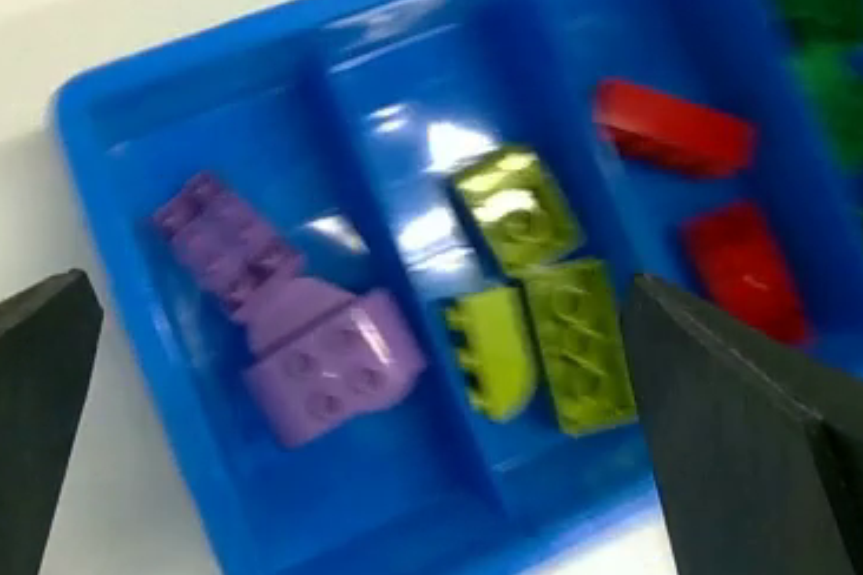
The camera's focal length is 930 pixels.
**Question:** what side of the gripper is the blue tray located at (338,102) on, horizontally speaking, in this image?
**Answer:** left

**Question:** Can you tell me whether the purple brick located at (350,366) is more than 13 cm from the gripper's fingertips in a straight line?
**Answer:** yep

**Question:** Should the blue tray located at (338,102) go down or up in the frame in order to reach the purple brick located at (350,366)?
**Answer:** down

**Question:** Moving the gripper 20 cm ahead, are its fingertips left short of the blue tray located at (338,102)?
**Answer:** nope

